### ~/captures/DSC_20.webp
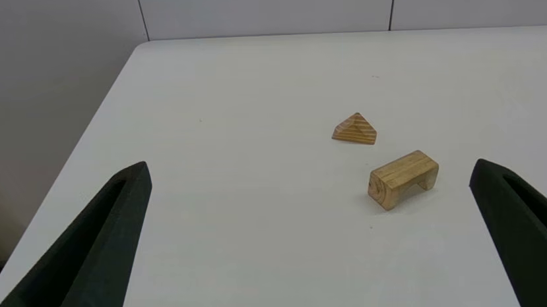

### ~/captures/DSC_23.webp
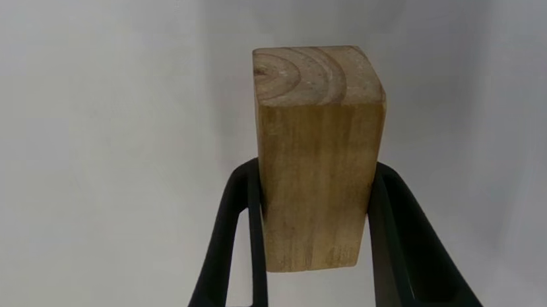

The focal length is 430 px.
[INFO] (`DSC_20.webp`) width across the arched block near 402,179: 3.3 centimetres.
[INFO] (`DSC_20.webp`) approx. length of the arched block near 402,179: 6.8 centimetres.
